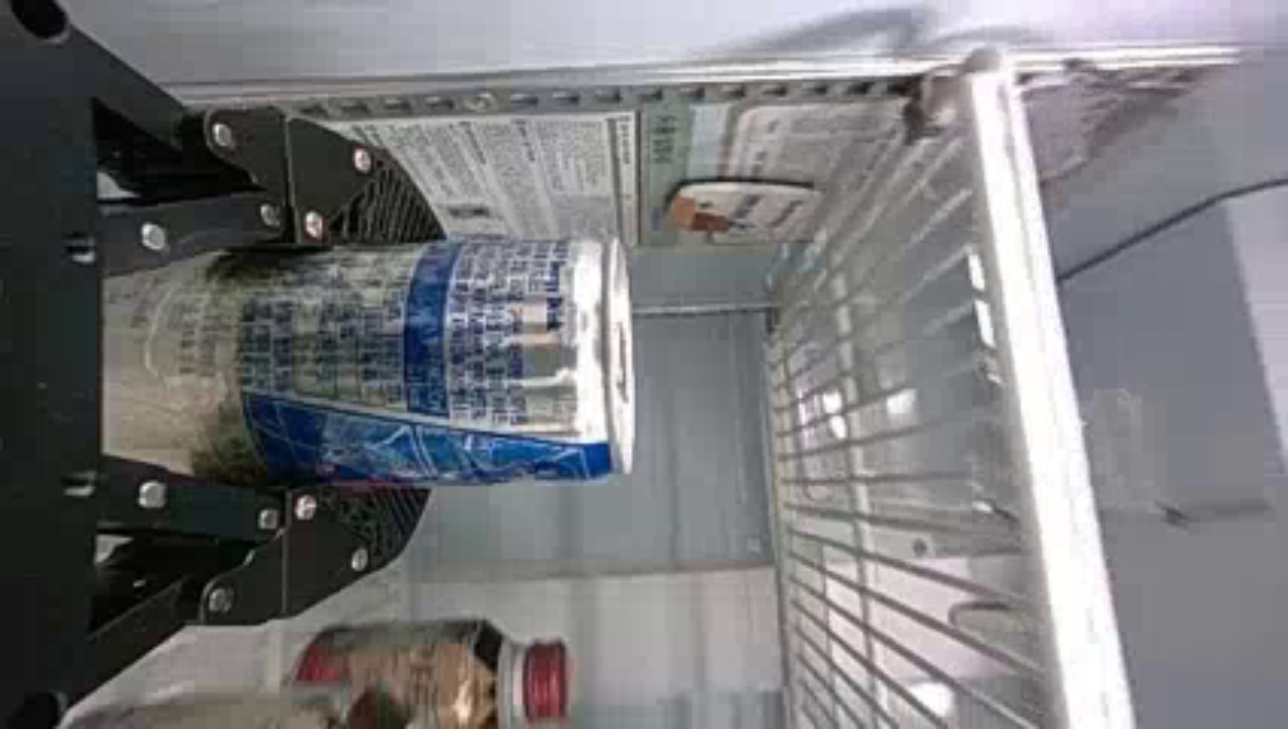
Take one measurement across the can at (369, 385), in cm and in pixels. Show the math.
True size ~ 4.9 cm
Opposite edges: (369, 247), (369, 481)
Size in pixels = 481 - 247 = 234 px
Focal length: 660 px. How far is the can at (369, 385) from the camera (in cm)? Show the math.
Distance from the camera = focal length * true size / size in pixels = 660 * 4.9 / 234 = 13.8 cm
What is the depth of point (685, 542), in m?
0.49
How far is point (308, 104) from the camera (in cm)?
21.7
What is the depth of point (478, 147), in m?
0.25
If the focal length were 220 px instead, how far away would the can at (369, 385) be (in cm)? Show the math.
Distance from the camera = focal length * true size / size in pixels = 220 * 4.9 / 234 = 4.6 cm
